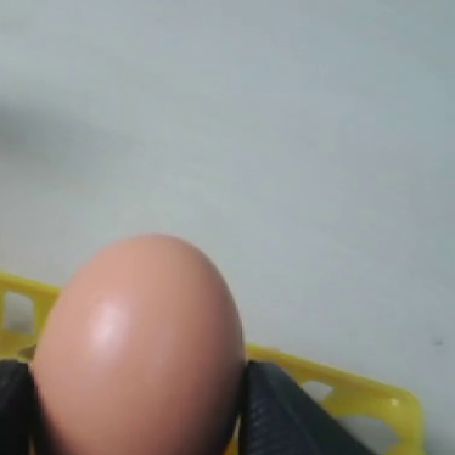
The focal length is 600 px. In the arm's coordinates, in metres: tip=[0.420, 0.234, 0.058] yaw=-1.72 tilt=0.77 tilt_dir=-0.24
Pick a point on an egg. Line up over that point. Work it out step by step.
Egg: pixel (138, 343)
Spot straight below the gripper: (139, 402)
Offset right in the picture ≈ -0.003 m
Offset up in the picture ≈ 0.007 m
Picture right, in the arm's axes = (cos(yaw), sin(yaw)) = (cos(-1.72), sin(-1.72)) = (-0.149, -0.989)
Picture up, in the arm's axes = (-sin(yaw), cos(yaw)) = (0.989, -0.149)
Move = offset right × picture right + offset up × picture up = -0.003 × (-0.149, -0.989) + 0.007 × (0.989, -0.149) = (0.007, 0.002) m
Goal = tip + move = (0.420, 0.234) + (0.007, 0.002) = (0.427, 0.236) m
Length of the move = √(0.007² + 0.002²) = 0.007 m
Lined up to begin with (within 0.02 m)? 0.007 < 0.02, so yes
